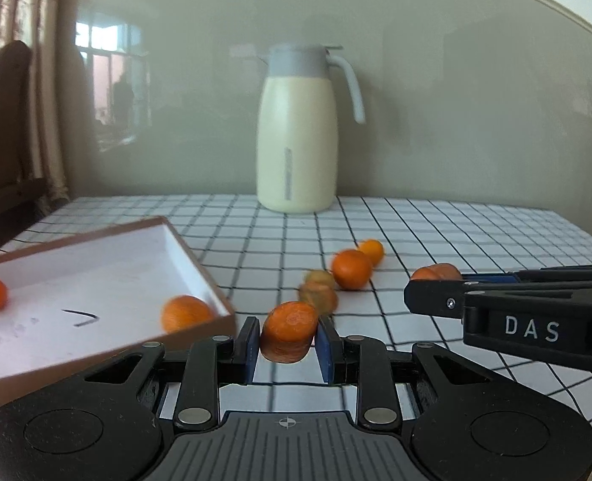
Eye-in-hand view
In camera coordinates, the spot at pixel (316, 241) has a depth of 41.4 cm.
In this image, the depth of the spot at pixel (216, 15) is roughly 49.1 cm.
The distance of the spot at pixel (222, 54) from the spot at pixel (203, 349) is about 59.6 cm.
The image puts the spot at pixel (222, 54) at a depth of 52.4 cm.
The spot at pixel (203, 349) is at a depth of 9.0 cm.
